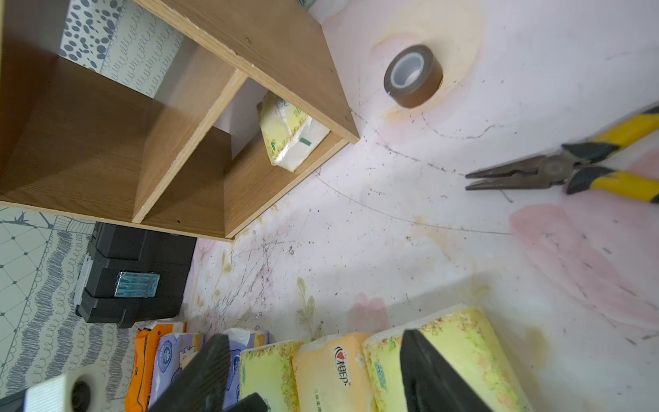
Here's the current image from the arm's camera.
viewer distance to the point at (295, 237): 15.4 inches
the point at (386, 232) distance to camera: 11.6 inches
depth of the point at (328, 194): 14.4 inches
estimated 3D distance, the point at (386, 232) to the point at (328, 194): 4.1 inches
camera range to the point at (498, 177): 9.1 inches
the point at (56, 282) camera range: 23.1 inches
farther of the point at (121, 70) and the point at (174, 90): The point at (121, 70)
